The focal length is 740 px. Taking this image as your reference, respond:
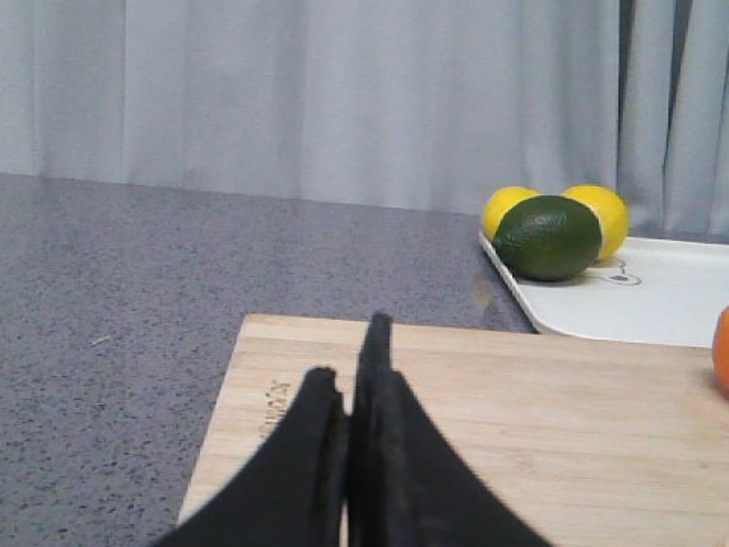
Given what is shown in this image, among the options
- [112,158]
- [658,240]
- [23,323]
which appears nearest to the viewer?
[23,323]

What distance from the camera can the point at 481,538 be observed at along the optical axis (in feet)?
0.239

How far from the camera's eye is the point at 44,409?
342 millimetres

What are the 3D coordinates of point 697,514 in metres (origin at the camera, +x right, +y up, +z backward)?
(0.126, -0.091, -0.287)

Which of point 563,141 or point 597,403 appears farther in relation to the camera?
point 563,141

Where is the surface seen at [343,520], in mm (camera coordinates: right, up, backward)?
(-3, -35, -106)

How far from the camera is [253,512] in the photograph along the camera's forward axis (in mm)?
76

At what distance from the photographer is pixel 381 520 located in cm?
8.6

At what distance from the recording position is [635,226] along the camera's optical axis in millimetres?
821

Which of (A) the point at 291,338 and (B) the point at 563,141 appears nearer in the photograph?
(A) the point at 291,338

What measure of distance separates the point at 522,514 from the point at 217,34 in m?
0.596

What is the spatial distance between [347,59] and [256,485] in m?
0.706

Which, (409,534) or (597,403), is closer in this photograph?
(409,534)

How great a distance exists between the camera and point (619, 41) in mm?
745

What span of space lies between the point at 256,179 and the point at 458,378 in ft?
1.523

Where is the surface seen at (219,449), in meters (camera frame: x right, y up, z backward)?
(-0.057, -0.069, -0.294)

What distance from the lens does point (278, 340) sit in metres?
0.400

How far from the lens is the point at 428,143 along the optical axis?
0.782m

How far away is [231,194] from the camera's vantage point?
0.788 m

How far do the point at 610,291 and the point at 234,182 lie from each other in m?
0.403

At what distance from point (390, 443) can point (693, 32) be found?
78.4cm

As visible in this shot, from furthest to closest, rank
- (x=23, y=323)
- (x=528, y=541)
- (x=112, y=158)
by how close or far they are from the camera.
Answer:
(x=112, y=158) → (x=23, y=323) → (x=528, y=541)

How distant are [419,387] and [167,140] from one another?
1.639ft
